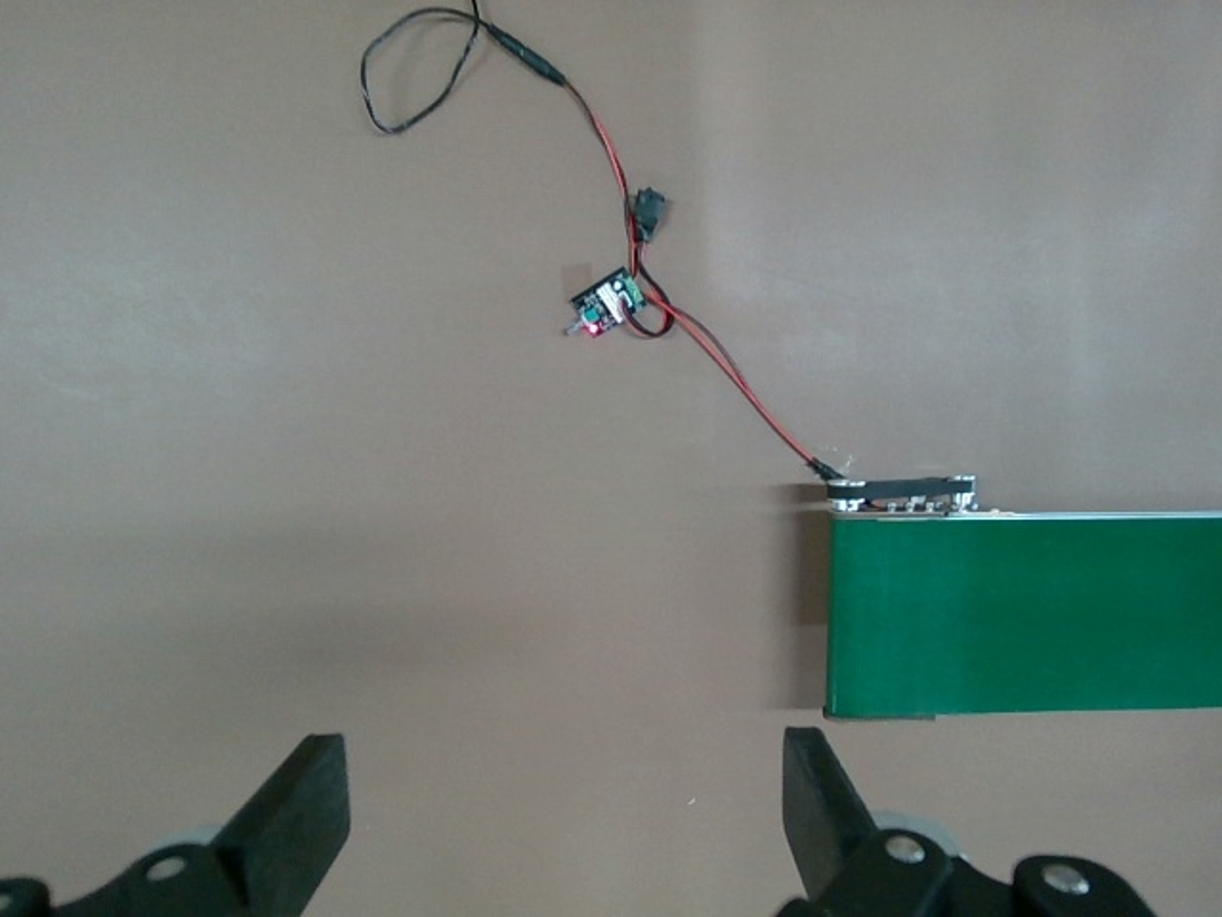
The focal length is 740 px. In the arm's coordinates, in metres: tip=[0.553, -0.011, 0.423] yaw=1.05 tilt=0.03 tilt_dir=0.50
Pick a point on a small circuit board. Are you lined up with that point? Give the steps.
Small circuit board: pixel (604, 306)
Where the gripper would land: (589, 487)
Offset right in the picture ≈ 0.014 m
Offset up in the picture ≈ 0.143 m
Picture right, in the arm's axes = (cos(yaw), sin(yaw)) = (cos(1.05), sin(1.05)) = (0.498, 0.867)
Picture up, in the arm's axes = (-sin(yaw), cos(yaw)) = (-0.867, 0.498)
Move = offset right * picture right + offset up * picture up = 0.014 * (0.498, 0.867) + 0.143 * (-0.867, 0.498) = (-0.117, 0.083) m
New position = tip + move = (0.553, -0.011) + (-0.117, 0.083) = (0.436, 0.072) m
Distance to move = sqrt((-0.117)^2 + 0.083^2) = 0.143 m
Lined up (within 0.02 m)? 0.143 >= 0.02, so no
